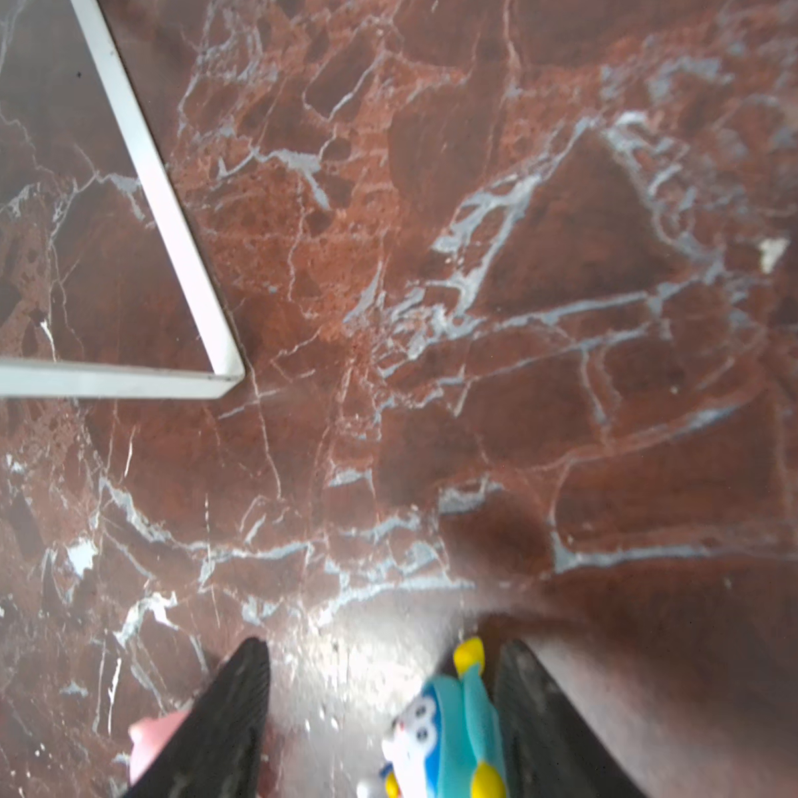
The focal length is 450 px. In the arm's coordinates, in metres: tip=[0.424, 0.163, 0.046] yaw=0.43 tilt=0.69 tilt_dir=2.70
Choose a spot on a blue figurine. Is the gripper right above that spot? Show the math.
Blue figurine: pixel (443, 752)
Spot straight below the gripper: (430, 600)
Error right in the picture ≈ 0.011 m
Error up in the picture ≈ -0.021 m
Picture right, in the arm's axes = (cos(yaw), sin(yaw)) = (cos(0.43), sin(0.43)) = (0.909, 0.417)
Picture up, in the arm's axes = (-sin(yaw), cos(yaw)) = (-0.417, 0.909)
Move = error right * picture right + error up * picture up = 0.011 * (0.909, 0.417) + (-0.021) * (-0.417, 0.909) = (0.019, -0.015) m
Target = tip + move = (0.424, 0.163) + (0.019, -0.015) = (0.443, 0.148) m
Length of the move = sqrt(0.019^2 + (-0.015)^2) = 0.024 m
Lined up (within 0.02 m)? 0.024 >= 0.02, so no
